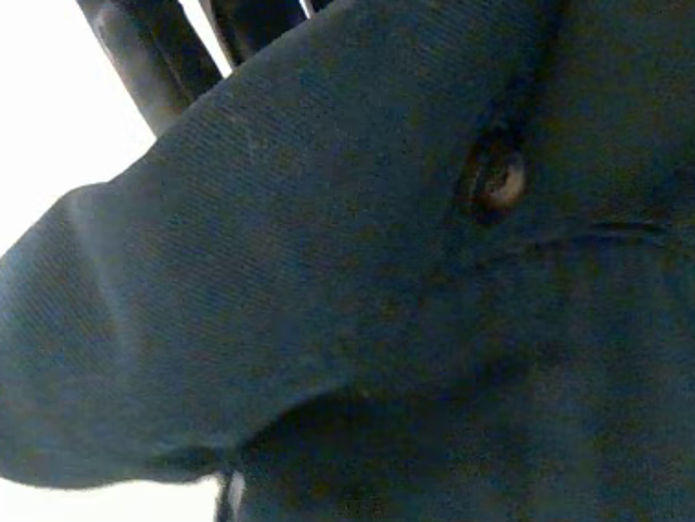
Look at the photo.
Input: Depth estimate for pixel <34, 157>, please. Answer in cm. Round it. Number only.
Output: 59
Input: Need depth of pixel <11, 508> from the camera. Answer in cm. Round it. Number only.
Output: 53
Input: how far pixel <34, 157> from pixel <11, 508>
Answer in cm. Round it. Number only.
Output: 26
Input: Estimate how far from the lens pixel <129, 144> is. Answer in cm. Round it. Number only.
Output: 60
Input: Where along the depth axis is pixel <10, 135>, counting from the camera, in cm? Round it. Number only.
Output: 59
